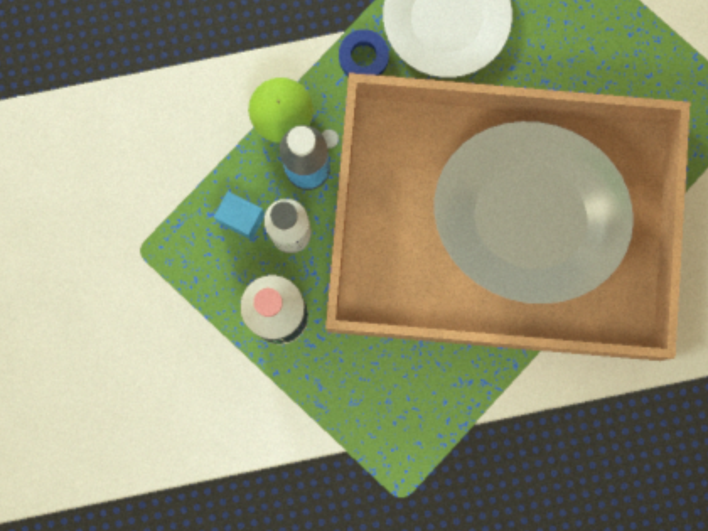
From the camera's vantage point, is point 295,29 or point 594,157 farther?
point 295,29

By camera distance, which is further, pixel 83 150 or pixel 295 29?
pixel 295 29

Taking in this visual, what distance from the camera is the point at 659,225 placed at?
1529mm

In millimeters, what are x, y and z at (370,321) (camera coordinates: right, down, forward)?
(19, 67, 1519)

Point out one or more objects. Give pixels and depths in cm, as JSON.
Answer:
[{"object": "plate", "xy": [447, 14], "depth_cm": 156.1}, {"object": "bottle", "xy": [275, 309], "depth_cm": 133.2}]

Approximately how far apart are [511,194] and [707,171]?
0.259 metres

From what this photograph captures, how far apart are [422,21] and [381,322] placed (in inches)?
14.82

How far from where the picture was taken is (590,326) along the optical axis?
59.66 inches

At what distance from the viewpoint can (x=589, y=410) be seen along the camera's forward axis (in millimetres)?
2288

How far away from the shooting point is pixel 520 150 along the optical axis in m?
1.486

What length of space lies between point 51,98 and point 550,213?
2.046ft

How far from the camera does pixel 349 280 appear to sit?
152.5 cm

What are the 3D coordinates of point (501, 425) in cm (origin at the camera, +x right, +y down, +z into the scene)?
(26.7, 29.0, 228.7)

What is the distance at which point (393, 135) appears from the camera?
5.070 feet

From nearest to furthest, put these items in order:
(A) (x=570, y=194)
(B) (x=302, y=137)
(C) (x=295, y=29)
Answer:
1. (B) (x=302, y=137)
2. (A) (x=570, y=194)
3. (C) (x=295, y=29)

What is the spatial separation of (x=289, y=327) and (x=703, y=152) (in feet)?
1.846

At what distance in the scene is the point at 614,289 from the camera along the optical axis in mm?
1520

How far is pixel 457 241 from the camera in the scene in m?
1.432
